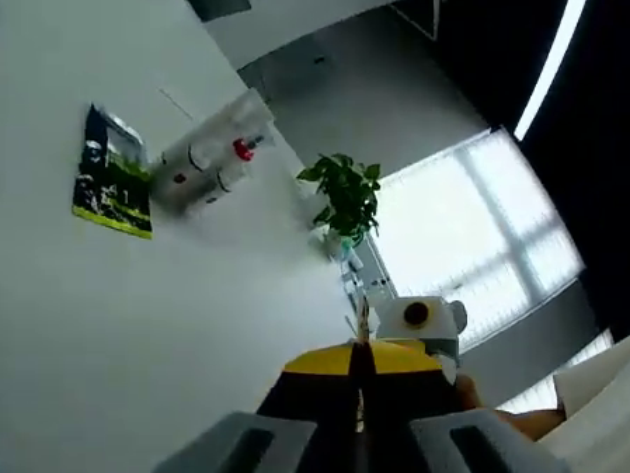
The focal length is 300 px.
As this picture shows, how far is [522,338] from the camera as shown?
2.049 metres

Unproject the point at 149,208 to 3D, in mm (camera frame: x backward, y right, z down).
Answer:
(-330, -210, -30)

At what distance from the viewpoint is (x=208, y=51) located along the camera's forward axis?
81.2cm

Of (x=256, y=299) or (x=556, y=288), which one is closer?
(x=256, y=299)

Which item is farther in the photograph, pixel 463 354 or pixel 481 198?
pixel 481 198

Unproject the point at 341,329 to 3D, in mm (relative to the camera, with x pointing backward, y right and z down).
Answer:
(-968, 83, 315)

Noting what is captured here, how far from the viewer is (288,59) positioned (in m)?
3.168

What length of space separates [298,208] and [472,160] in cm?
214.2

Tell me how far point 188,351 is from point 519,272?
9.000 feet

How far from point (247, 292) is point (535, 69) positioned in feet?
9.314

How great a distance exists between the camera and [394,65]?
2874mm

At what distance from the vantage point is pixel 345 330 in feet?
3.347

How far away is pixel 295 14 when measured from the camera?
235.0 centimetres

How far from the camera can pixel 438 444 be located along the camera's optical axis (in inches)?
1.90

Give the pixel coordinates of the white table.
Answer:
(72, 334)

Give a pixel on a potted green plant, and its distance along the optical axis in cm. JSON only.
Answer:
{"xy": [345, 197], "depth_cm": 115.8}

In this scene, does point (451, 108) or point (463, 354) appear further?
point (451, 108)

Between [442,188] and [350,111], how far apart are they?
1254 millimetres

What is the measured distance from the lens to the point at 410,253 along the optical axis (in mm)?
2530
